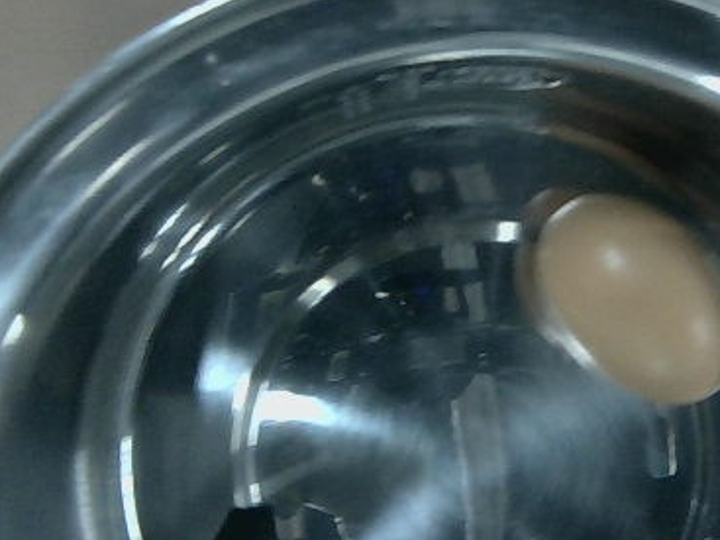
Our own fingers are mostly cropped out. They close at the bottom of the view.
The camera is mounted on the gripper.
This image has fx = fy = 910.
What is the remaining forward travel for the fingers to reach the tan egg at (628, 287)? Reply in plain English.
Only counting the approach direction, the tan egg at (628, 287) is forward of the fingertip plane by 7.3 centimetres.
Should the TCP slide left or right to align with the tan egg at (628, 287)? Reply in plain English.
The tan egg at (628, 287) lies to the gripper's right.
